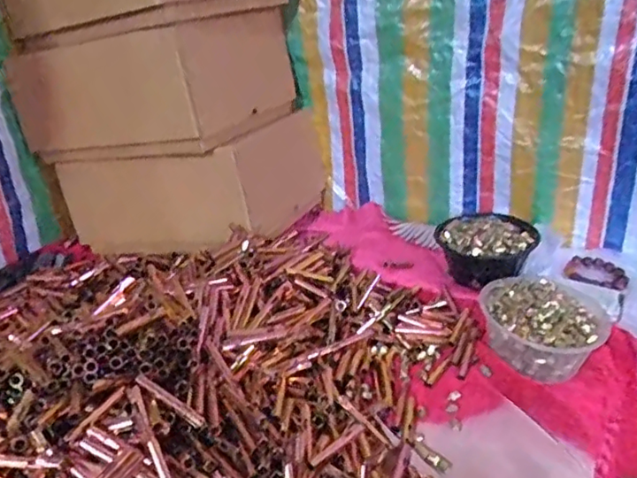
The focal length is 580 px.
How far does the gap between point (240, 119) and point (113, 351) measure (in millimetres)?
514

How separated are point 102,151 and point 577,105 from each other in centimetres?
81.7

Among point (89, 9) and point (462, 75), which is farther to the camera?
point (462, 75)

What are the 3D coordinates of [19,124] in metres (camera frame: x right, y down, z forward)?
(-0.547, -0.210, 1.069)

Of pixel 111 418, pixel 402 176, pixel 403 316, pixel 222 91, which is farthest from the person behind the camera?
pixel 402 176

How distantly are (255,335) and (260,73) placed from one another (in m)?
0.504

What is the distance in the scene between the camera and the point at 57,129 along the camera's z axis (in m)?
1.059

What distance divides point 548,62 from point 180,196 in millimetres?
657

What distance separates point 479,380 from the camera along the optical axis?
769 millimetres

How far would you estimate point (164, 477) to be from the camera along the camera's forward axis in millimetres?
543

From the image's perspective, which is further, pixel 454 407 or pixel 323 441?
pixel 454 407

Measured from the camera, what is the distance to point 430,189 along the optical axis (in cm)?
118.0

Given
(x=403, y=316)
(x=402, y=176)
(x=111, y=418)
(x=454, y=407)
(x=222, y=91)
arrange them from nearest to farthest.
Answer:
1. (x=111, y=418)
2. (x=454, y=407)
3. (x=403, y=316)
4. (x=222, y=91)
5. (x=402, y=176)

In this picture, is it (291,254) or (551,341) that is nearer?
(551,341)

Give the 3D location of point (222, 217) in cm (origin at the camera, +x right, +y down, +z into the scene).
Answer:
(-17.0, -3.8, 103.3)

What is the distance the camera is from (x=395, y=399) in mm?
732

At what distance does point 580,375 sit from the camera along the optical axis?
2.576 ft

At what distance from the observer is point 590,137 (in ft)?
3.098

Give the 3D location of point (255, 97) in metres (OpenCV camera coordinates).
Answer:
(-0.111, -0.249, 1.029)

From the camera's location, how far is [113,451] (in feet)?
1.809

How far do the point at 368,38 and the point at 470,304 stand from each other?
49.0cm

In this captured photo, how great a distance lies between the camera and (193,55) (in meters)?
0.869

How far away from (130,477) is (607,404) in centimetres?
61.2
